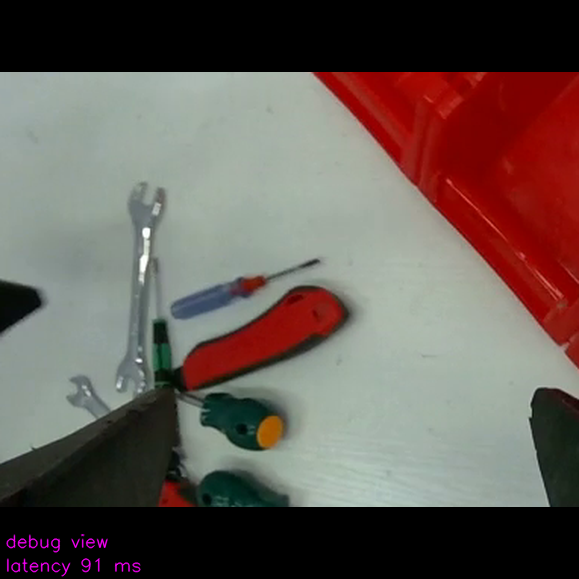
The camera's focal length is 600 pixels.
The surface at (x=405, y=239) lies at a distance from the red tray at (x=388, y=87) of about 9.1 cm.
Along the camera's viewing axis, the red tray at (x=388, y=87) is 35.6 cm out.
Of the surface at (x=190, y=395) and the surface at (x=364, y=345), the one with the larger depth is the surface at (x=190, y=395).
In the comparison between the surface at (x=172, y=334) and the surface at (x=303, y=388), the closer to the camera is the surface at (x=303, y=388).
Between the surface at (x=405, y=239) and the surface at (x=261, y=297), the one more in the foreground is the surface at (x=405, y=239).
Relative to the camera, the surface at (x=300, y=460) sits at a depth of 39.5 cm.
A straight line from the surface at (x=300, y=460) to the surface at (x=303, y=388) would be 4.8 cm long.
